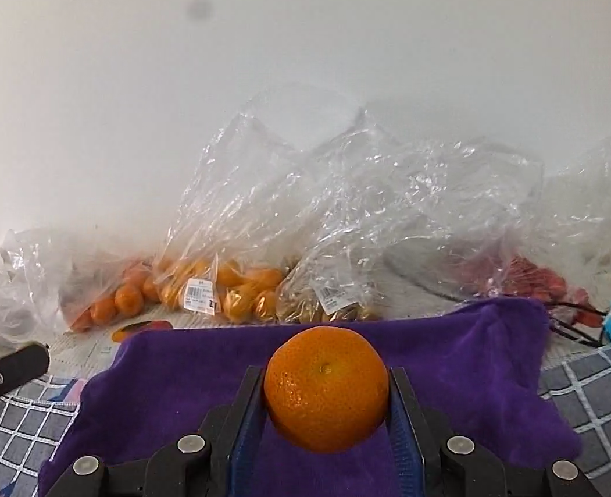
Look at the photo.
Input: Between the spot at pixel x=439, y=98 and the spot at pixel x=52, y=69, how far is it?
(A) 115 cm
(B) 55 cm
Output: (B) 55 cm
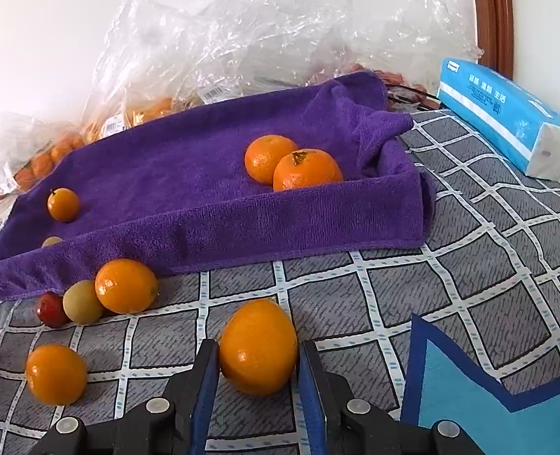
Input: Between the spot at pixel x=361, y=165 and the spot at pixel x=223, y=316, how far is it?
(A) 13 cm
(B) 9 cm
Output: (A) 13 cm
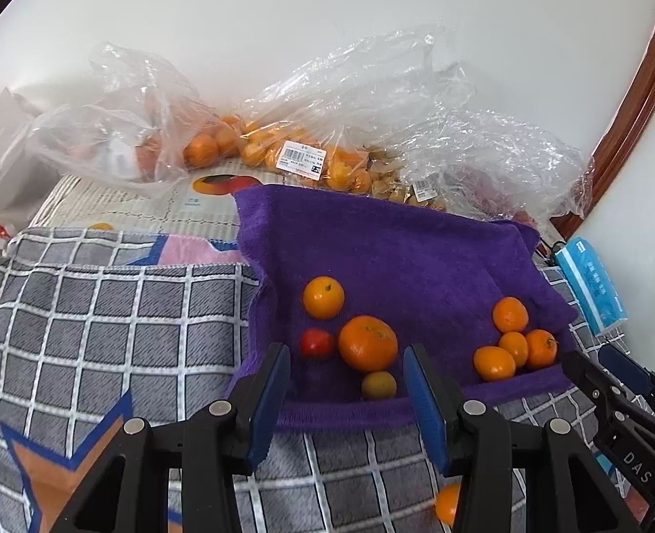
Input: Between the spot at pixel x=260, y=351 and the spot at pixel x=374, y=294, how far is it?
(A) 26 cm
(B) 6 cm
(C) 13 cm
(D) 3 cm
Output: (C) 13 cm
